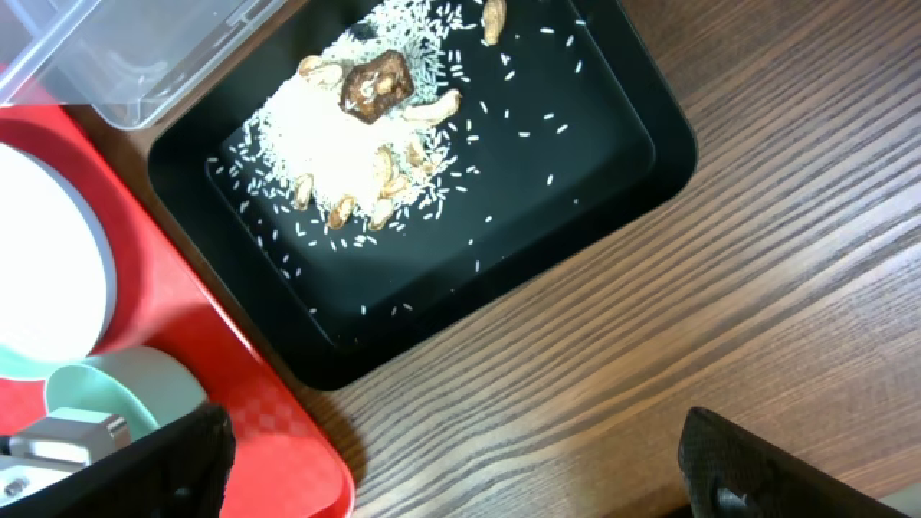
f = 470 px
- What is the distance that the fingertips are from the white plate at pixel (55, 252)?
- 38.8 cm
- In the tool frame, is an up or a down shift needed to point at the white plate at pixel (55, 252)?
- down
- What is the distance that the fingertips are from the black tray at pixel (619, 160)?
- 21.9 cm
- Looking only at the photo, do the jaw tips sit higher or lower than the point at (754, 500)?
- higher
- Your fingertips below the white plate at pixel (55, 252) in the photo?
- yes
